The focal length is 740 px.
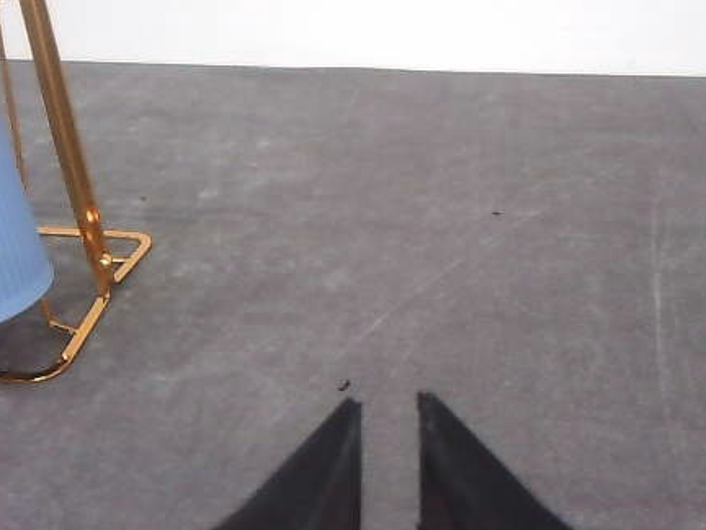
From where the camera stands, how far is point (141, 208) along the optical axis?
1.539 feet

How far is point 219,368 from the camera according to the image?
33.5 cm

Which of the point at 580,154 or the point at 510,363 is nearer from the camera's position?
the point at 510,363

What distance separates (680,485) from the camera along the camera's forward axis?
0.272m

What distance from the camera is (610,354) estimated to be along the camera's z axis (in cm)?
33.6

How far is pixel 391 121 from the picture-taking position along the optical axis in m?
0.588

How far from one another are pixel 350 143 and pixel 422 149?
0.179 ft

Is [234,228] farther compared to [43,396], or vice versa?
[234,228]

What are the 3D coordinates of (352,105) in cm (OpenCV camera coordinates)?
(-0.1, -13.5, 62.4)

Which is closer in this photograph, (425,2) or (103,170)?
(103,170)

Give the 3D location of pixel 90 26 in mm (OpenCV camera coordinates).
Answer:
(-251, -228, 719)

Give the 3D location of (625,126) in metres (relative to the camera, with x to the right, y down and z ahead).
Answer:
(0.214, -0.109, 0.571)

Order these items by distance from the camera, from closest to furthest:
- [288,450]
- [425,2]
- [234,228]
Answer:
[288,450] → [234,228] → [425,2]

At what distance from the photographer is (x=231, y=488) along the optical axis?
0.277 metres

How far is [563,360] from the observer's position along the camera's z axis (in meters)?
0.333

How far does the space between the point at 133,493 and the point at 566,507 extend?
0.513 ft

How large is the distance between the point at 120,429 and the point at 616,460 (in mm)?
196

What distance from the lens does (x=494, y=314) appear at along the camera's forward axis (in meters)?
0.363

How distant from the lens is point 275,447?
0.293 metres

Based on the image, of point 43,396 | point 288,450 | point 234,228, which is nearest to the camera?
point 288,450

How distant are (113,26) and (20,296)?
0.484 meters

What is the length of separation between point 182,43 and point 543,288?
48.3 centimetres

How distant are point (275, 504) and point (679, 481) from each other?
0.231 m
